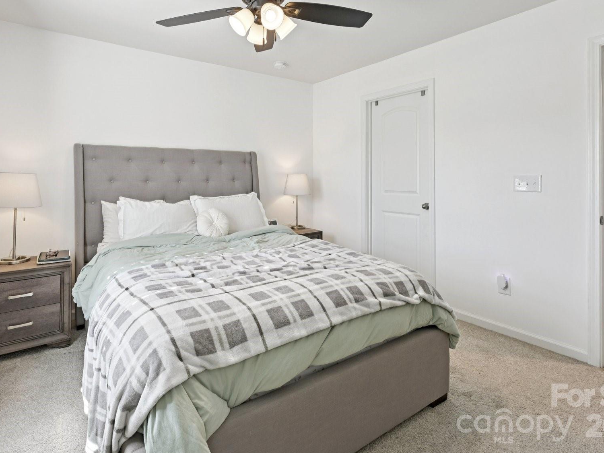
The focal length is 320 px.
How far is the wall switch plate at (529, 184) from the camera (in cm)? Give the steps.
Endpoints: (513, 183), (541, 183)
Physical size ≈ 20.4 cm
Apparent size = 541 − 513 = 28 px
Distance from the camera = focal length × physical size / apparent size = 320 × 20.4 / 28 = 233.1 cm
